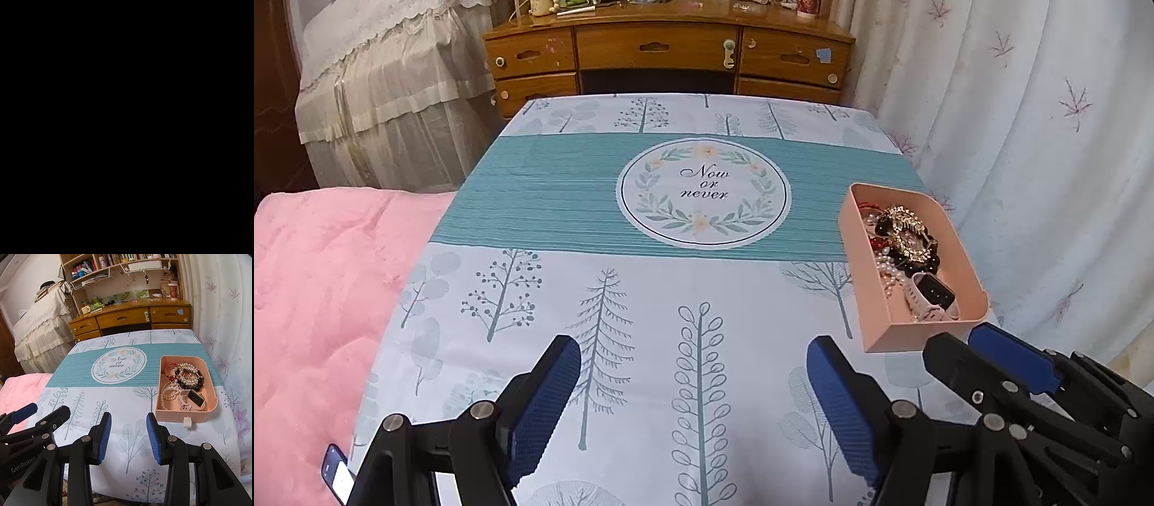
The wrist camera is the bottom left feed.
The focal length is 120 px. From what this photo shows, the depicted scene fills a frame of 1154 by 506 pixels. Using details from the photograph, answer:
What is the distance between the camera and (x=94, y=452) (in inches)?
2.63

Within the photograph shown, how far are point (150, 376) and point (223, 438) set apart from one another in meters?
0.258

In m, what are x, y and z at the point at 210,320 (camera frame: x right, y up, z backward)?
(0.470, 0.346, -0.483)

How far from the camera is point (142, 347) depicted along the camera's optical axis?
1.514 ft

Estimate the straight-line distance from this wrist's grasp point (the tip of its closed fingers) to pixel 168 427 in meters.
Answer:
0.141

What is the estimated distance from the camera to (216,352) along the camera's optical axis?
0.453 metres

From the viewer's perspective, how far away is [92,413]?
0.969ft

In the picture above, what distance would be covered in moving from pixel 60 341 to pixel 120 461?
132.7cm

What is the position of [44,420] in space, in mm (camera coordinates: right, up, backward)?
(-85, -40, -96)

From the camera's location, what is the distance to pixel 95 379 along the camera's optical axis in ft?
1.284

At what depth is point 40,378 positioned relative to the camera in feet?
2.534

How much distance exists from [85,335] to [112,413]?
1108 mm

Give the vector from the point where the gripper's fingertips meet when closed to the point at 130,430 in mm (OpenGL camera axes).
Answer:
(6, -64, -115)

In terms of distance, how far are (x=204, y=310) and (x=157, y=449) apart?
0.743 meters

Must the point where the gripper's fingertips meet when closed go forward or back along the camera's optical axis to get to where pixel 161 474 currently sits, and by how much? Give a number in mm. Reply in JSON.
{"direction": "forward", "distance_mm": 33}

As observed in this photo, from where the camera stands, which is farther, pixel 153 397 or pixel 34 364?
pixel 34 364

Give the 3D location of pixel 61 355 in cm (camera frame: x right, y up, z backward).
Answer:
(-78.7, 31.2, -127.9)

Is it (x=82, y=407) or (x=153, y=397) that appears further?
(x=82, y=407)

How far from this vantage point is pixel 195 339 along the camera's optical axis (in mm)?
438

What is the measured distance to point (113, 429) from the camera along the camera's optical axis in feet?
0.823

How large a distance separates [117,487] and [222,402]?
1.009 ft

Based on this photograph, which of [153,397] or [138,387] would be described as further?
[138,387]

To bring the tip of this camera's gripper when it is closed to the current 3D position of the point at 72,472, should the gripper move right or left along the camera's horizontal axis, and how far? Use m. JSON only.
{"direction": "left", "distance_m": 0.033}

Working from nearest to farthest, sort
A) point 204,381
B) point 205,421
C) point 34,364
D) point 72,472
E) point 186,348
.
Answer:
point 72,472, point 205,421, point 204,381, point 186,348, point 34,364

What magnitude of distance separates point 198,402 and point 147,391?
0.134 m

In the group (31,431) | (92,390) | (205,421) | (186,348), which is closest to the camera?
(31,431)

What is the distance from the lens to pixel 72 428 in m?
0.274
